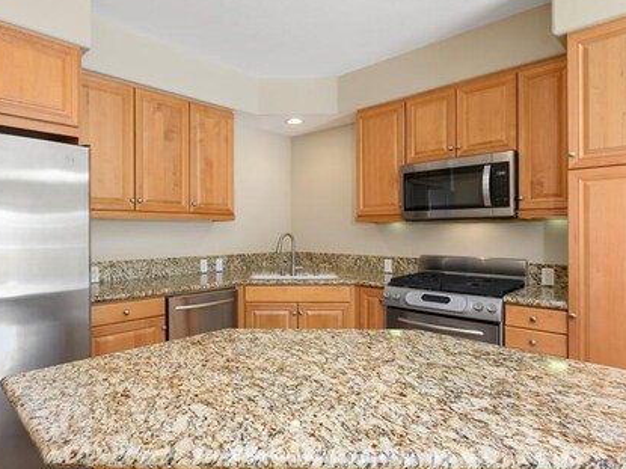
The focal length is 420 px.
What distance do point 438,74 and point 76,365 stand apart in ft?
9.68

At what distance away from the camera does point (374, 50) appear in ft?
10.5

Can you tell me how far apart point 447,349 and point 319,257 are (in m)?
2.95

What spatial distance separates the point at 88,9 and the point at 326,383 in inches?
93.2

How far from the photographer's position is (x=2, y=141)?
1.75 m

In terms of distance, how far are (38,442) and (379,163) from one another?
3130 millimetres

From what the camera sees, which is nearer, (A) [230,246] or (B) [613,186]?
(B) [613,186]

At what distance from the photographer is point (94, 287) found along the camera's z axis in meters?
2.67

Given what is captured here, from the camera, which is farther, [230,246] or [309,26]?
[230,246]

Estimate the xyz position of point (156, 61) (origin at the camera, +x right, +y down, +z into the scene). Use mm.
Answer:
(-1124, -1234, 2857)

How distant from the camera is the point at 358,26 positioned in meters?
2.81

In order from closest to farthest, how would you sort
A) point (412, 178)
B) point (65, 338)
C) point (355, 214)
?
point (65, 338) → point (412, 178) → point (355, 214)

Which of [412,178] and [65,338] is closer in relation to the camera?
[65,338]

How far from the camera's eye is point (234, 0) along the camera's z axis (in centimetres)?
240

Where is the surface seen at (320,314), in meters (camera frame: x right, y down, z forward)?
(0.04, 0.61, 3.24)

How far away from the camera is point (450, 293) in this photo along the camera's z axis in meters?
2.77

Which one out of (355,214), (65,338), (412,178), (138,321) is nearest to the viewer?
(65,338)

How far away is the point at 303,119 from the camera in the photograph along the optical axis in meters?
3.86

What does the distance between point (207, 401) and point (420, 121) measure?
112 inches

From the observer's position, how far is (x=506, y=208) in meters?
2.81

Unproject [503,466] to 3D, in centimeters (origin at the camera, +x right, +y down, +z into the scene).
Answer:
(29, 36, 70)

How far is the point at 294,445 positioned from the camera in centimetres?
71

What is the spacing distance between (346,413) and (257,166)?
138 inches
